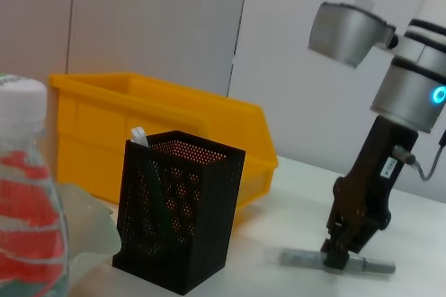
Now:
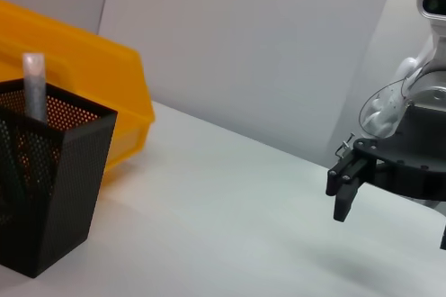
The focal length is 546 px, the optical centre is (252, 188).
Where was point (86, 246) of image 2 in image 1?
[224, 272]
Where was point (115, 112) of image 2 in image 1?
[243, 152]
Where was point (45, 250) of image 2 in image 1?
[191, 271]
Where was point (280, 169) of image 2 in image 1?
[403, 208]
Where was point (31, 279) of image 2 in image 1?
[181, 296]
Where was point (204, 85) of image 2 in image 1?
[323, 136]
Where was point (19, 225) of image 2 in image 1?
[170, 249]
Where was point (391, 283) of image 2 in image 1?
out of view
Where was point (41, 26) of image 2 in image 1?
[181, 95]
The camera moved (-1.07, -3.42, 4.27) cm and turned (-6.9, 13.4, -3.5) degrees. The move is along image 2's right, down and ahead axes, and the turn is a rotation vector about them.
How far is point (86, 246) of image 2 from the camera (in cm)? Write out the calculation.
Match in image 1: (224, 272)
Lens distortion: small
Without the rotation = (224, 272) rotated by (6.9, -13.4, 3.5) degrees = (90, 202)
Shift in y = 202 − 246 = -44 px
Pixels from centre = 202 − 188 = 14 px
Depth = (focal length × move down − pixels from centre × move ahead) ÷ shift = (546 × (-3.42) − 14 × 4.27) ÷ (-44) = (-1867.32 − 59.78) ÷ (-44) = -1927.1 ÷ (-44) = 43.8 cm
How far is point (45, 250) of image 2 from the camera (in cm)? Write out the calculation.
Match in image 1: (191, 271)
Lens distortion: small
Without the rotation = (191, 271) rotated by (6.9, -13.4, 3.5) degrees = (54, 199)
Shift in y = 199 − 250 = -51 px
Pixels from centre = 199 − 188 = 11 px
Depth = (focal length × move down − pixels from centre × move ahead) ÷ shift = (546 × (-3.42) − 11 × 4.27) ÷ (-51) = (-1867.32 − 46.97) ÷ (-51) = -1914.29 ÷ (-51) = 37.5 cm
